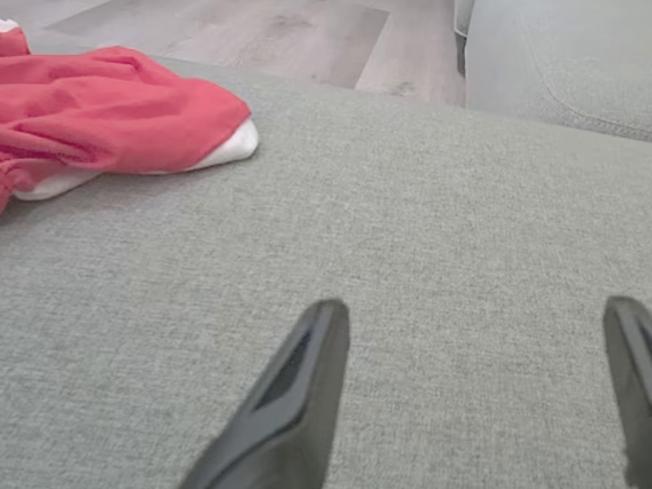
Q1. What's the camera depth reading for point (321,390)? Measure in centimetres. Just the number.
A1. 9

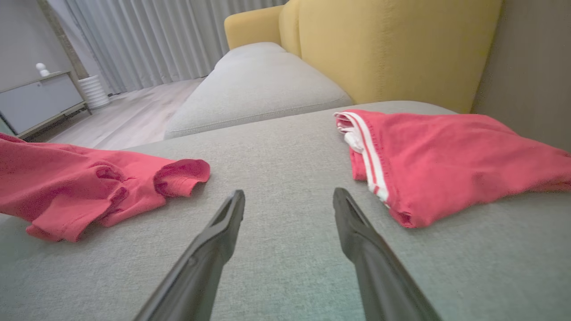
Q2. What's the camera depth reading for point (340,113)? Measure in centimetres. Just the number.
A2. 29

